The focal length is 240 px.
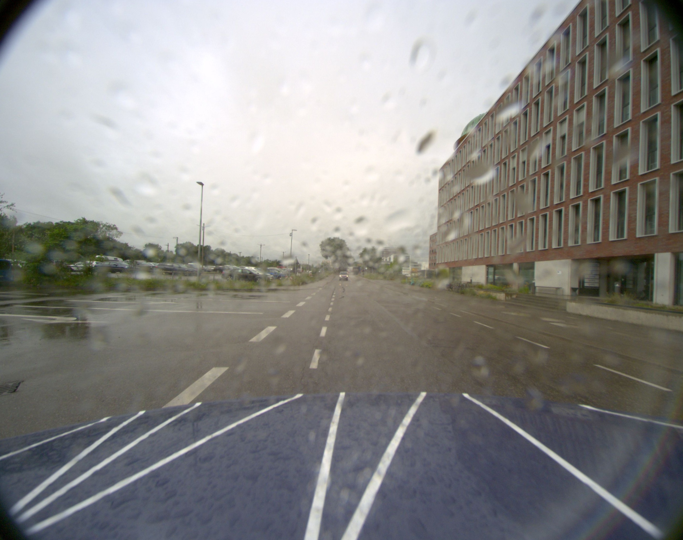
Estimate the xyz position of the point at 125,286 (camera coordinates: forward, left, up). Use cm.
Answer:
(1731, 1566, -99)

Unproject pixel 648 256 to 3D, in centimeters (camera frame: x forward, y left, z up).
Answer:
(1402, -1786, 92)

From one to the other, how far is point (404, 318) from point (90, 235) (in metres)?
23.3

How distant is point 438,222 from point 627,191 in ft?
102

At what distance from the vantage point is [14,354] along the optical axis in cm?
467

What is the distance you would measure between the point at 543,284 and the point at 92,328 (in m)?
26.5

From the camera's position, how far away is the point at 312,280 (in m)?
31.5

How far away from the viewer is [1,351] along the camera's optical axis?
191 inches

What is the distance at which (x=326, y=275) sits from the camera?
5896 cm

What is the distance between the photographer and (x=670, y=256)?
11669 millimetres

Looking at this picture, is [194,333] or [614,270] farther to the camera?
[614,270]

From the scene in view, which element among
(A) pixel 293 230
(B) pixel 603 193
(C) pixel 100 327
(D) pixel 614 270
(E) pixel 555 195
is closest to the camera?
(C) pixel 100 327

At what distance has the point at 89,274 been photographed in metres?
18.7

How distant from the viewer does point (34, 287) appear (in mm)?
16555

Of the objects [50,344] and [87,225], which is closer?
[50,344]

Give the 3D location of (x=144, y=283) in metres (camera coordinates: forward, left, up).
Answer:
(17.70, 14.68, -0.81)

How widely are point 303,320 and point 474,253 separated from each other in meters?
29.2

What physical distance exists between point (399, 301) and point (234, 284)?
1360 cm

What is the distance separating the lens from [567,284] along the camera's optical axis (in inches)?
679

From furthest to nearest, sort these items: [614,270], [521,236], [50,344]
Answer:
[521,236] → [614,270] → [50,344]

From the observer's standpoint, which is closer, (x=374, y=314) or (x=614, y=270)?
(x=374, y=314)

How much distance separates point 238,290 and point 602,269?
26630mm

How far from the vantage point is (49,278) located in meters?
17.0
